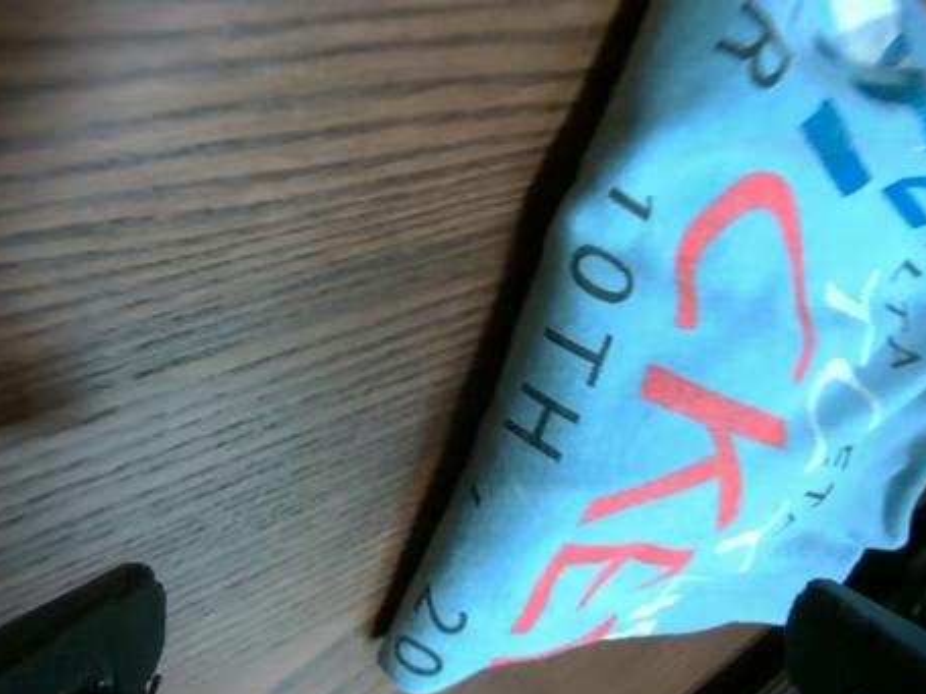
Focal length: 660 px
The gripper must shift which way to line up with the blue cloth at pixel [837, 212], left or right?
Right.
Measured only along the gripper's pointing direction, how far away from the fingertips is the blue cloth at pixel [837, 212] in cm?
10.0 cm.
Report the blue cloth at pixel [837, 212]'s offset above or below the gripper's aim line in the tool frame. Use cm.
3.3 cm up.
